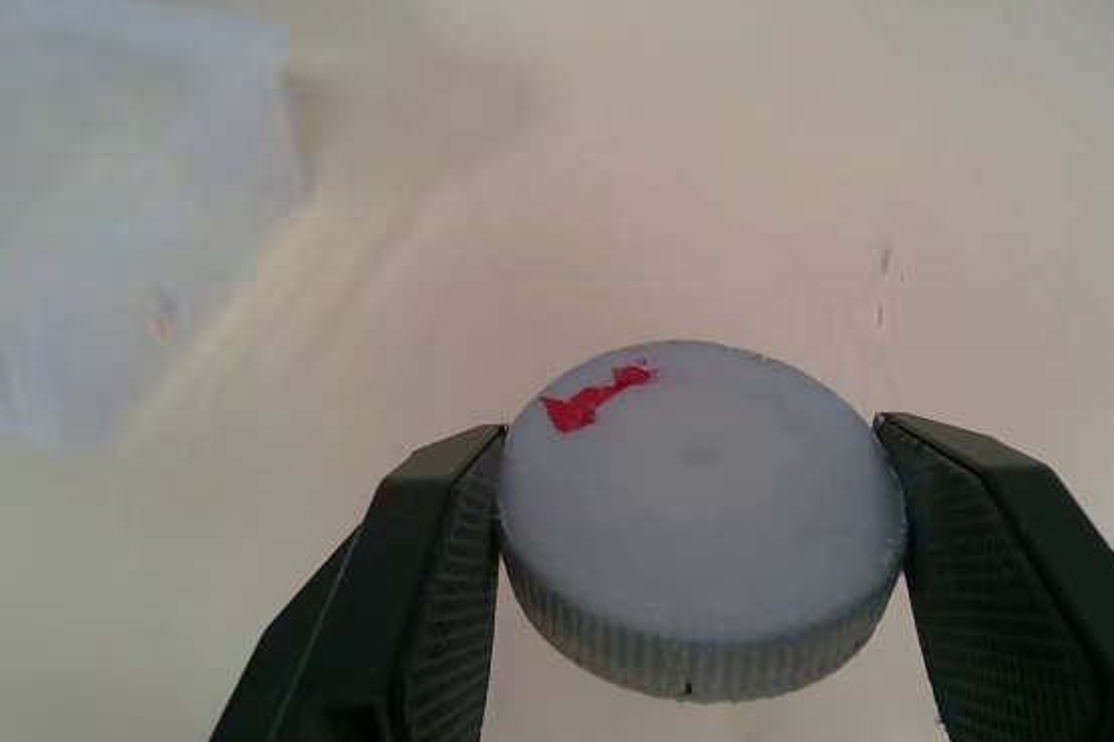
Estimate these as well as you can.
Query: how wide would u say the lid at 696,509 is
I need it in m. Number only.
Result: 0.045
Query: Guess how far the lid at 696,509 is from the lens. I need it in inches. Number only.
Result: 3.4
